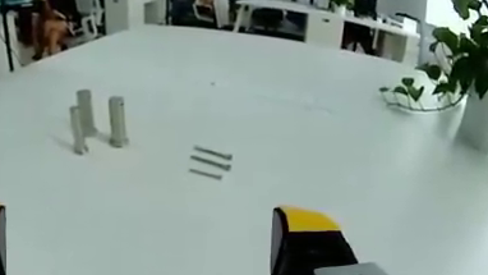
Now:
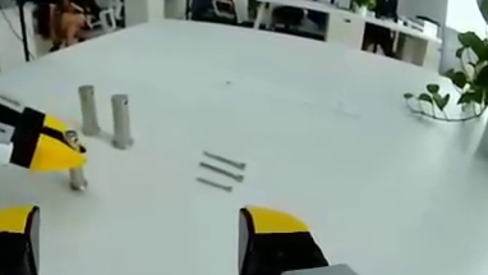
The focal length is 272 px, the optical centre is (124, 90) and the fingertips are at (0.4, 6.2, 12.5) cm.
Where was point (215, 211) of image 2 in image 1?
[206, 202]
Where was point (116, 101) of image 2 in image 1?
[113, 103]
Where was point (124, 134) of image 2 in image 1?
[120, 134]
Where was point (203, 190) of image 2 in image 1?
[194, 181]
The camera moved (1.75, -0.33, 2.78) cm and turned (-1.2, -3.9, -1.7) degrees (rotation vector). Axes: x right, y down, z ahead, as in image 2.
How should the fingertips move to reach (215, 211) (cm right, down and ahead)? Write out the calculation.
In image 1: (206, 202)
Lens distortion: too large to triangulate
Depth: about 22.0 cm
Right of the camera: about 8.3 cm
Down from the camera: about 11.1 cm
Offset = (right, down, depth) - fingertips = (8.3, 11.1, 22.0) - (0.4, 6.2, 12.5) = (7.9, 4.9, 9.5) cm
Between the fingers? no
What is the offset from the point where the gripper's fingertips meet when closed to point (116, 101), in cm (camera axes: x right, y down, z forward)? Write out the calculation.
In image 1: (113, 103)
Lens distortion: small
Without the rotation = (113, 103) rotated by (1.2, 3.9, 1.7) degrees = (131, 97)
Shift in x = 131 - 116 = 15 px
Pixels from centre = 131 - 124 = 7 px
Depth = (focal length * move right - pixels from centre * move ahead) / shift = (272 * 1.75 - 7 * 2.78) / 15 = (476 - 19.46) / 15 = 456.54 / 15 = 30.4 cm
Right of the camera = (x - centre x) * depth / focal length = (116 - 124) * 30.4 / 272 = -0.9 cm
Down from the camera = (y - centre y) * depth / focal length = (101 - 90) * 30.4 / 272 = 1.2 cm
Offset = (right, down, depth) - fingertips = (-0.9, 1.2, 30.4) - (0.4, 6.2, 12.5) = (-1.3, -5.0, 17.9) cm
Between the fingers? no
